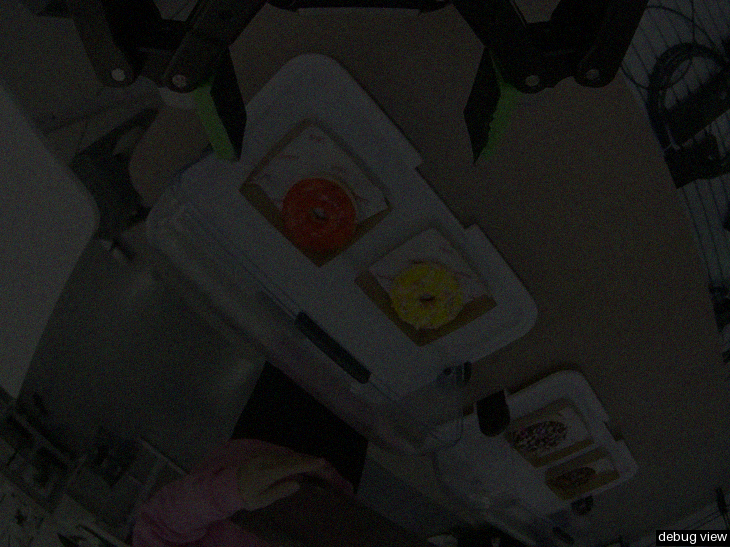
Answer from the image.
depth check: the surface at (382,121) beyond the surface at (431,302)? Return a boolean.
False

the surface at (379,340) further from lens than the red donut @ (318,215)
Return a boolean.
True

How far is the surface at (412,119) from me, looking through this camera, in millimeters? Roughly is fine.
443 millimetres

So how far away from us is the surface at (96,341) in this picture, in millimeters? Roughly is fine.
2194 millimetres

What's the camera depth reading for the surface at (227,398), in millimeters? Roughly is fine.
2210 millimetres

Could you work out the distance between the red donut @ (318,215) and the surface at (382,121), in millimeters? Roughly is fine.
136 millimetres

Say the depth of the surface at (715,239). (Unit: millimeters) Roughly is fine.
580 millimetres

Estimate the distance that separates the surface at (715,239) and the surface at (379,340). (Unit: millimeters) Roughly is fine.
671 millimetres

